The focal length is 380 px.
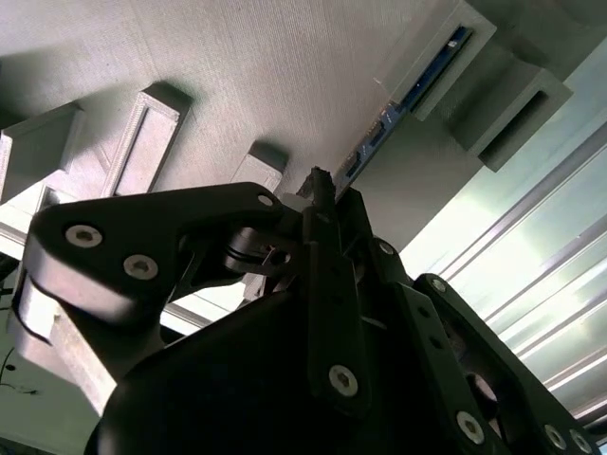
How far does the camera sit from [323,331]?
0.076 meters

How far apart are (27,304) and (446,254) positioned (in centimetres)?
17.9

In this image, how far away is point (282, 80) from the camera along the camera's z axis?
14.8cm

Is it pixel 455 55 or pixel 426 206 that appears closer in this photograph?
pixel 455 55

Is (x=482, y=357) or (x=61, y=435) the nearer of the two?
(x=482, y=357)

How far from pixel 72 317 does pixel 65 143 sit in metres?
0.125

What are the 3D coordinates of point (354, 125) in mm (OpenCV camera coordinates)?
(22, -41, 157)

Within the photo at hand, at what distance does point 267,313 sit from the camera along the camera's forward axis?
8.2 cm

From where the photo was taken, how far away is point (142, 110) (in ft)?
0.477

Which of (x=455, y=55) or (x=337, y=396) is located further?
(x=455, y=55)

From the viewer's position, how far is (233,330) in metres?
0.075

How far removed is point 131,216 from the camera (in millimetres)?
86

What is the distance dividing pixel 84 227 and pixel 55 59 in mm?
112

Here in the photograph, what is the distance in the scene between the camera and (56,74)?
0.498 ft

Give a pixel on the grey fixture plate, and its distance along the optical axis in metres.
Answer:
(238, 66), 0.147 metres

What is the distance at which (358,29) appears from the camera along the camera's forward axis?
5.42 inches

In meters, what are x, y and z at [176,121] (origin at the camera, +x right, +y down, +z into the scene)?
(-0.050, -0.041, 0.149)

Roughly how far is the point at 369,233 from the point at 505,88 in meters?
0.072
